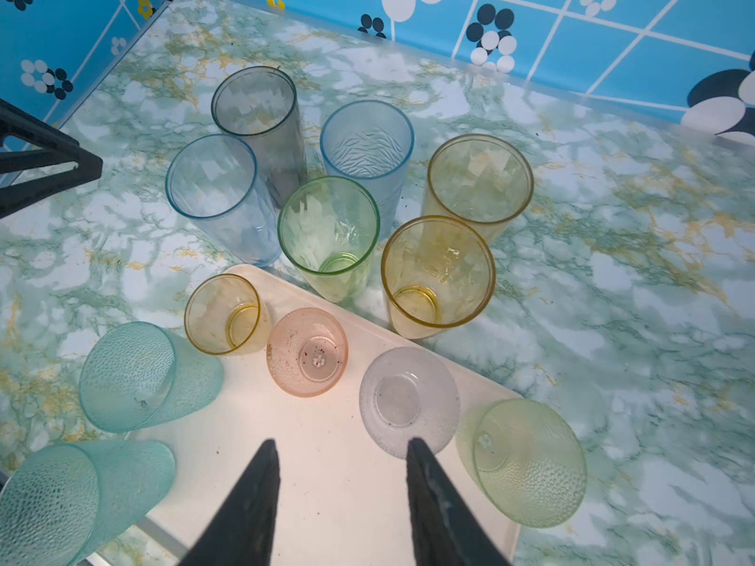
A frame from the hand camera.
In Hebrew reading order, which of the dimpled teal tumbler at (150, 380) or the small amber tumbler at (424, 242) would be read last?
the dimpled teal tumbler
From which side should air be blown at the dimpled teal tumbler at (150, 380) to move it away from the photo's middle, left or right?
right
